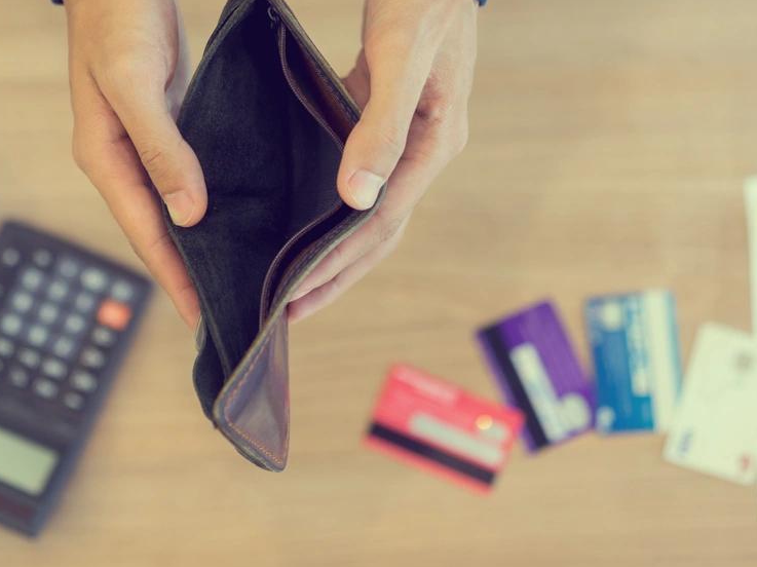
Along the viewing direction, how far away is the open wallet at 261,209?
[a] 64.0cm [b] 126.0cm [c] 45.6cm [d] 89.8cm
[a]
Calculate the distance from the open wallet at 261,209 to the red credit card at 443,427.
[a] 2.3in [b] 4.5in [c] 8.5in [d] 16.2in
[c]
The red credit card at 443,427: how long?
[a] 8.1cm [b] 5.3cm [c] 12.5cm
[a]
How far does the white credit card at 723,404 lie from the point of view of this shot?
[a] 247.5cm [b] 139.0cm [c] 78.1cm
[c]
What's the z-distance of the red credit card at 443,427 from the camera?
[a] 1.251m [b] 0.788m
[b]
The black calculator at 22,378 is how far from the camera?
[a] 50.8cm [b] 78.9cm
[b]
